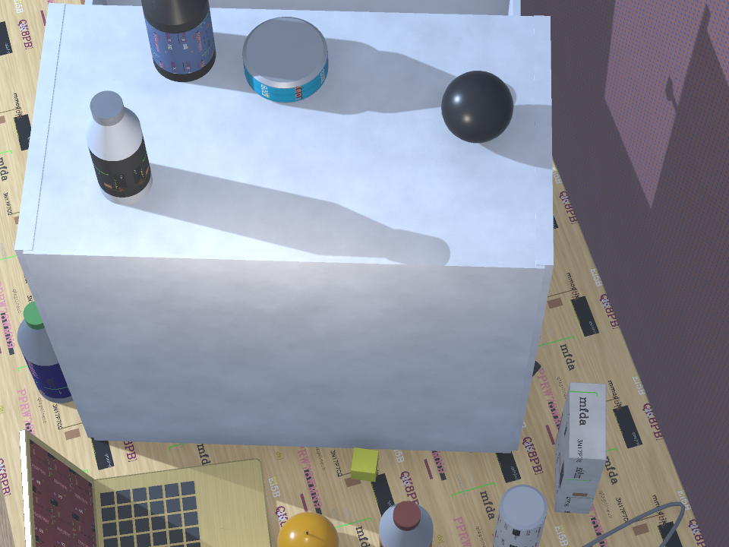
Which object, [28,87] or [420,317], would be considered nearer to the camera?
[420,317]

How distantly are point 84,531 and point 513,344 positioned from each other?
55.6cm

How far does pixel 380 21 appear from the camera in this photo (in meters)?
1.842

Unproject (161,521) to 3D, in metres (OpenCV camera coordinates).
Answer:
(-0.237, 0.290, 2.101)

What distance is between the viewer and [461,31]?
6.022 feet

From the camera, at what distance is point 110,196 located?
68.44 inches

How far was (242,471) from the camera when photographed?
2130 mm

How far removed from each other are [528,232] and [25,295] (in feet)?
2.565

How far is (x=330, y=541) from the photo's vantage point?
6.711 feet

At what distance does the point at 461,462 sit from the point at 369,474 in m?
0.115

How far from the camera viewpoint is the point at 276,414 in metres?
2.067

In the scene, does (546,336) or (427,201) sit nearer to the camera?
(427,201)

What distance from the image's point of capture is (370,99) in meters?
1.800

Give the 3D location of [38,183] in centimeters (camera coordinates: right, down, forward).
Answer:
(-31.9, -8.8, 175.8)

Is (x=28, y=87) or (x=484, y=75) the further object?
(x=28, y=87)

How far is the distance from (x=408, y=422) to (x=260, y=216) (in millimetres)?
430

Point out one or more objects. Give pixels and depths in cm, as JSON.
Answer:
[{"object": "ball", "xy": [477, 106], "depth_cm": 171.8}, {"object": "bottle", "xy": [118, 150], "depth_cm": 165.8}]

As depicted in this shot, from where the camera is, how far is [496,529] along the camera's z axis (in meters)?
2.040
